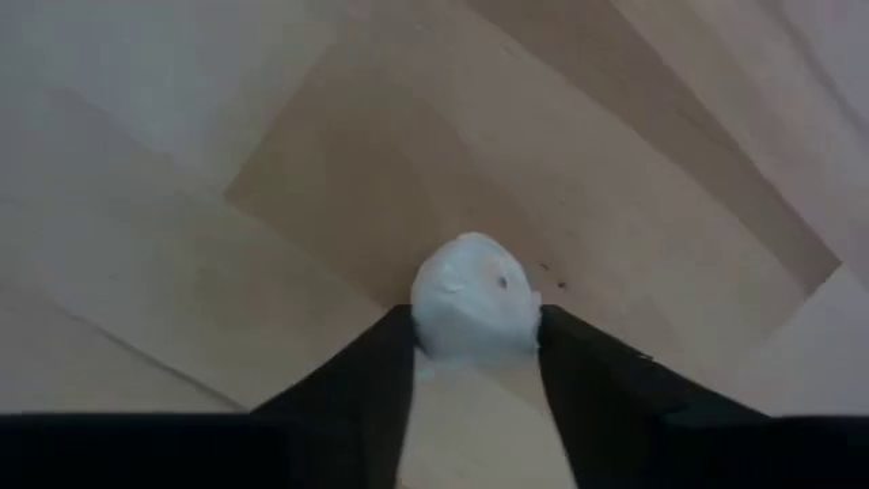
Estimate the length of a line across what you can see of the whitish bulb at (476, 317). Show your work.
Real span ≈ 3.3 cm
Edge pixels: (470, 232), (480, 366)
Span in the image = √((480 − 470)² + (366 − 232)²) = 134 px
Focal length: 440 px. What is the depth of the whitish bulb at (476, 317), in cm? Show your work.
Distance from the camera = focal length × real span / span in the image = 440 × 3.3 / 134 = 10.8 cm
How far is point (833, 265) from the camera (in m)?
0.133
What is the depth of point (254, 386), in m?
0.119
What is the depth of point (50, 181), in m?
0.099
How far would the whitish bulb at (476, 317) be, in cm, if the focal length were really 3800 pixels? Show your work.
Distance from the camera = focal length × real span / span in the image = 3800 × 3.3 / 134 = 93.6 cm
